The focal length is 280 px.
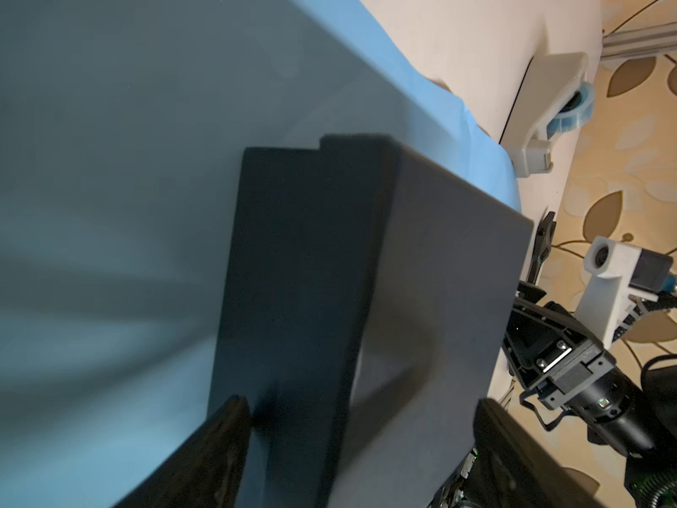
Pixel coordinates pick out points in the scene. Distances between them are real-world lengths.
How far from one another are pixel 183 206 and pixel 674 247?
31.70 inches

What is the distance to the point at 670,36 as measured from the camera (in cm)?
47.5

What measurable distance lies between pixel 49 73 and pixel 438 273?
116 mm

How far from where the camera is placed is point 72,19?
0.253ft

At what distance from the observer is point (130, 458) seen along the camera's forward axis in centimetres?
11.3

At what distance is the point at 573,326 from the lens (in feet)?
0.71

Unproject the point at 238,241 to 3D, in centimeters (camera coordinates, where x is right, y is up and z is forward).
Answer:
(-3.7, 0.4, 11.2)

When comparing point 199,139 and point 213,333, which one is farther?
point 213,333

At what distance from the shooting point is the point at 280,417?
0.296ft

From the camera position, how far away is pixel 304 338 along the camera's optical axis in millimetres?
84

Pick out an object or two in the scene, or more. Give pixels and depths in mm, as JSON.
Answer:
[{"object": "gift box", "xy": [355, 286], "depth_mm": 72}]

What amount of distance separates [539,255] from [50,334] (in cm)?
60.0

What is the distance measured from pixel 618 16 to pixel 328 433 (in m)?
0.82

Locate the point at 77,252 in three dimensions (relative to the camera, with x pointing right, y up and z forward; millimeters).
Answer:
(-75, 0, 89)

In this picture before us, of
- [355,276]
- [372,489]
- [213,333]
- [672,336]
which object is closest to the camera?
[355,276]

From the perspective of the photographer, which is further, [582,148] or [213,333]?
[582,148]

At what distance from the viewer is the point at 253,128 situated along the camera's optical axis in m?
0.11

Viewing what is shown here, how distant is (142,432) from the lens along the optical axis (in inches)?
4.46
